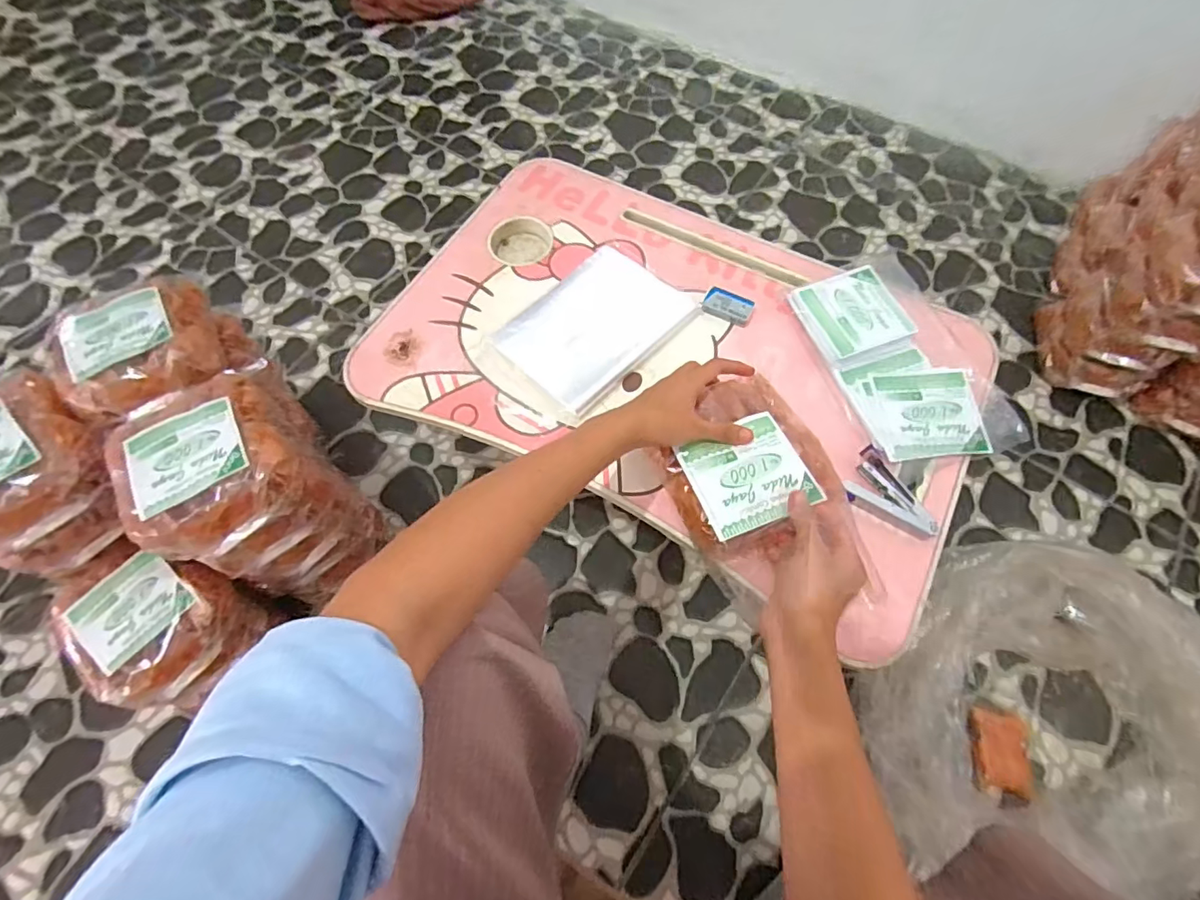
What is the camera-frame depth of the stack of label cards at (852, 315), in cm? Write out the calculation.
Opposite edges: (805, 331), (895, 297)
Physical span parallel to the image plane ~ 10.0 cm
Apparent span = sqrt((895 - 805)**2 + (331 - 297)**2) = 96 px
Focal length ~ 520 px
Distance = focal length * physical span / apparent span = 520 * 10.0 / 96 = 54.2 cm
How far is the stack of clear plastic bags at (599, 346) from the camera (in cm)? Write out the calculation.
Opposite edges: (512, 396), (653, 273)
Physical span parallel to the image plane ~ 20.1 cm
Apparent span = sqrt((653 - 512)**2 + (396 - 273)**2) = 187 px
Distance = focal length * physical span / apparent span = 520 * 20.1 / 187 = 55.9 cm
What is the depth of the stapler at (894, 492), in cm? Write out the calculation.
Opposite edges: (862, 450), (934, 536)
Physical span parallel to the image plane ~ 10.1 cm
Apparent span = sqrt((934 - 862)**2 + (536 - 450)**2) = 112 px
Distance = focal length * physical span / apparent span = 520 * 10.1 / 112 = 46.9 cm
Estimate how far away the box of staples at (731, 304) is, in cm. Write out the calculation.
Opposite edges: (704, 296), (751, 316)
Physical span parallel to the image plane ~ 5.5 cm
Apparent span = sqrt((751 - 704)**2 + (316 - 296)**2) = 51 px
Distance = focal length * physical span / apparent span = 520 * 5.5 / 51 = 56.1 cm
